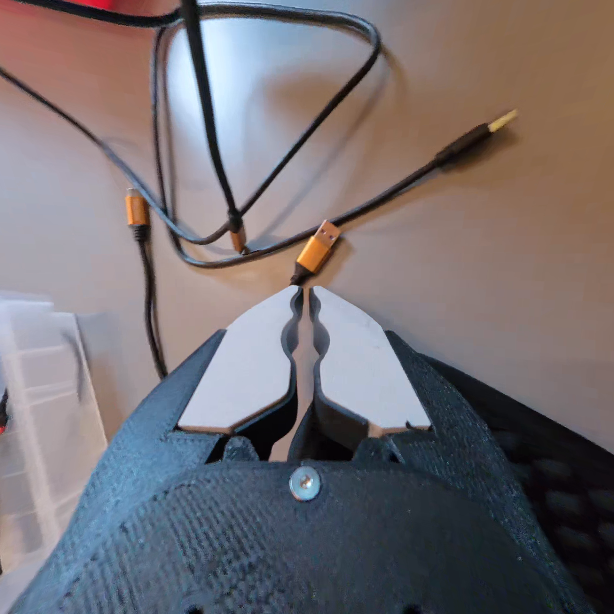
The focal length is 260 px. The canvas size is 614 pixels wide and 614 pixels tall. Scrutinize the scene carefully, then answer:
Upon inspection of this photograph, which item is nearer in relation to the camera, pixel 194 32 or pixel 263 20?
pixel 194 32

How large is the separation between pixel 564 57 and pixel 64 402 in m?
0.349

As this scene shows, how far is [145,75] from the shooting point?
19.4 centimetres

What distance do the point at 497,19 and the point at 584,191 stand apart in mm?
103

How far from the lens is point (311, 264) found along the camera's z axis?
0.511ft

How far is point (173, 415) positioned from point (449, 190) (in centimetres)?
16.7

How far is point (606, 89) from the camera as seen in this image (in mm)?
126

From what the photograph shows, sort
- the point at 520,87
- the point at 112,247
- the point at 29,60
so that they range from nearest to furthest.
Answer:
1. the point at 520,87
2. the point at 112,247
3. the point at 29,60

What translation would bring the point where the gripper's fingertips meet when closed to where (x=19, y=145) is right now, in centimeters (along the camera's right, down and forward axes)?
(-25.3, -13.3, 8.2)

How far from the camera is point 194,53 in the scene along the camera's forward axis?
0.083 meters

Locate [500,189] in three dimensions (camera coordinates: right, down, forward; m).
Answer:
(0.104, -0.063, 0.138)

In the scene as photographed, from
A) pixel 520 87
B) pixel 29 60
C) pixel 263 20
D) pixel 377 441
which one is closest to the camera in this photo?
pixel 377 441

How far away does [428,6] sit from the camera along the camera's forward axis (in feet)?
0.478

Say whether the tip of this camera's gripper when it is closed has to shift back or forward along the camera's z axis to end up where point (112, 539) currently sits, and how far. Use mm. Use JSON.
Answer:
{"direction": "back", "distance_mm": 102}

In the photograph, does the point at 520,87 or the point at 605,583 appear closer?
the point at 605,583

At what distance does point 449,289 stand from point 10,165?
0.373m

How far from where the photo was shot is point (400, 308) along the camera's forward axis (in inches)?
5.94

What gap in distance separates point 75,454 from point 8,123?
11.45 inches

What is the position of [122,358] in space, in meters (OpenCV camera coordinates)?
(-0.143, 0.040, 0.200)

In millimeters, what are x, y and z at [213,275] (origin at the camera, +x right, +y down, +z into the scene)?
(-66, -22, 181)

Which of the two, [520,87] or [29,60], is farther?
[29,60]

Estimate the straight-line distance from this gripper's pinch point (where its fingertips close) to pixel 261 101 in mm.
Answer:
134

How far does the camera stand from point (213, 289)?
0.594 feet

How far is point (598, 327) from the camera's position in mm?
128

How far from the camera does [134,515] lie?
0.149 feet

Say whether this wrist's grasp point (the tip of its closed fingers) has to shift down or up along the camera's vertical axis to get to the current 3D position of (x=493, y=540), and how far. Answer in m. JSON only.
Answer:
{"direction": "down", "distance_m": 0.048}

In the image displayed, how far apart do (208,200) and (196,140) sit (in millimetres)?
45
